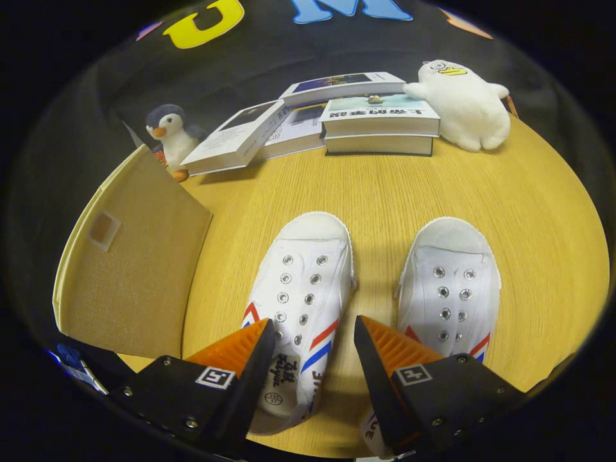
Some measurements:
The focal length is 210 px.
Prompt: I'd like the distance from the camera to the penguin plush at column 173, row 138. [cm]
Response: About 37.0 cm

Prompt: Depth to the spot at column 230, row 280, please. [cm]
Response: About 23.7 cm

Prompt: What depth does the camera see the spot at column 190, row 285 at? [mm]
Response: About 252 mm

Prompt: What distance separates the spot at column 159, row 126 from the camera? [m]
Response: About 0.318 m

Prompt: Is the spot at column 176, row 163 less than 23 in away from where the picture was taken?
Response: Yes

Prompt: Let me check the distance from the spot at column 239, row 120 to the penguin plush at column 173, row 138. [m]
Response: About 0.164 m

